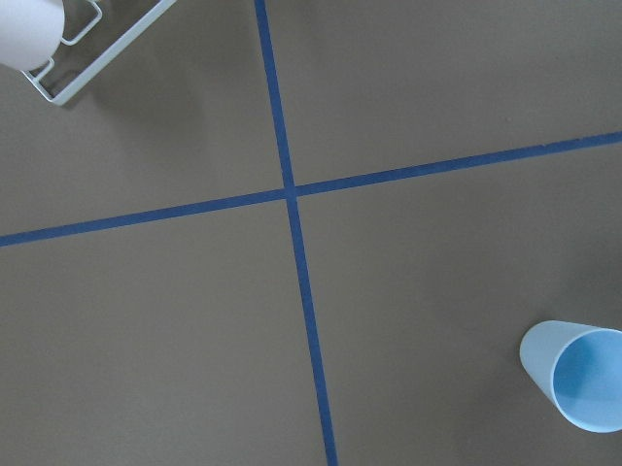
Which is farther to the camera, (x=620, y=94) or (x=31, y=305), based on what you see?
(x=31, y=305)

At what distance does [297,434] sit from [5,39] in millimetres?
399

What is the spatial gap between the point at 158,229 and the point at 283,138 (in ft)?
0.476

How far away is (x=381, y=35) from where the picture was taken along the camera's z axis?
1.361ft

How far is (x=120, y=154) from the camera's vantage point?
428 millimetres

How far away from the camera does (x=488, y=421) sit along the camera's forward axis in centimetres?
41.3

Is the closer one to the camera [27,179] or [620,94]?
[620,94]

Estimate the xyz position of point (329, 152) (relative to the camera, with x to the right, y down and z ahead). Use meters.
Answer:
(0.017, -0.077, 0.418)

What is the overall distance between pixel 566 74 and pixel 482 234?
0.534 ft

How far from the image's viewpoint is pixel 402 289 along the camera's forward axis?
41.6cm

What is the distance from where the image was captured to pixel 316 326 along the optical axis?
0.420 m

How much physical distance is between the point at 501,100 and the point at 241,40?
0.246m

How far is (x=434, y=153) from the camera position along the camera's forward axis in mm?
413

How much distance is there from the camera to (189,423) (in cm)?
42.6

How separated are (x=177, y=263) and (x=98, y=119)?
0.156 m

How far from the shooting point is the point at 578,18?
40.6cm

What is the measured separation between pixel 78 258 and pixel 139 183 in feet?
0.307

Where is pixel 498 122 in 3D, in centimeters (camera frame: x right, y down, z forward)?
(16.9, -10.3, 41.0)

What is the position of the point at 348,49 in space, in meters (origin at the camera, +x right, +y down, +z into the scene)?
(0.034, -0.172, 0.417)

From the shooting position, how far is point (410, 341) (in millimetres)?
416
